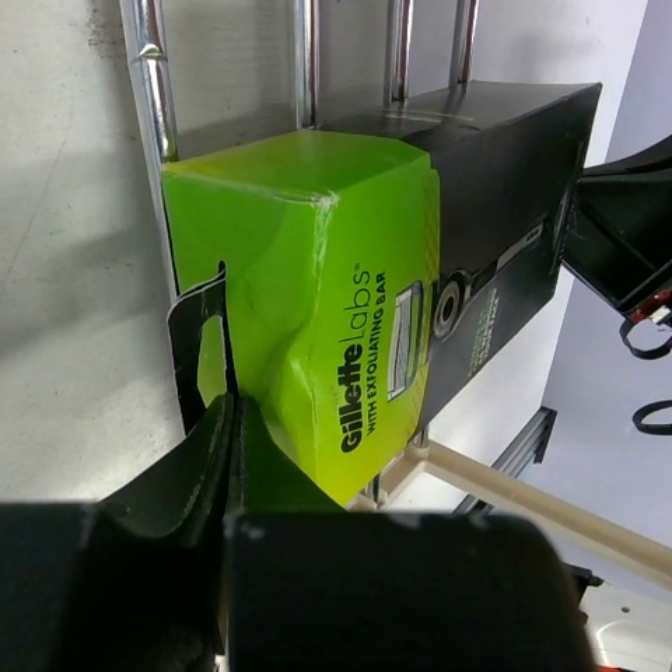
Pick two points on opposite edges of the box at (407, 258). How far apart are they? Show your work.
Physical size ≈ 10.7 cm
Edge pixels: (369, 113), (446, 401)
Apparent size = √((446 - 369)² + (401 - 113)²) = 298 px
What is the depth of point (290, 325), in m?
0.130
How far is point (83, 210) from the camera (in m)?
0.164
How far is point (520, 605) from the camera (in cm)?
3.0
